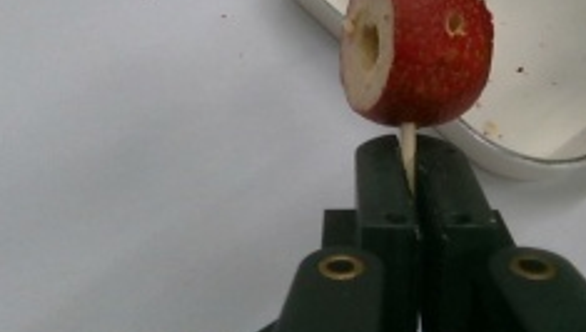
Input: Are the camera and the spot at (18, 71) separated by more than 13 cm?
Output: Yes
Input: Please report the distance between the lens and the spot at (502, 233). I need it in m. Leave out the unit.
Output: 0.075
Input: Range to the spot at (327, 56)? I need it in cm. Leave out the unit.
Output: 19.8
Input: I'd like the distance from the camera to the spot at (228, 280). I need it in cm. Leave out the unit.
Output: 14.7
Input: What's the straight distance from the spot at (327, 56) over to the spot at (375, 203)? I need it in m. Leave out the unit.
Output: 0.125
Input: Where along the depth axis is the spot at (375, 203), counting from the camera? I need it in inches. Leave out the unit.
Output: 3.2
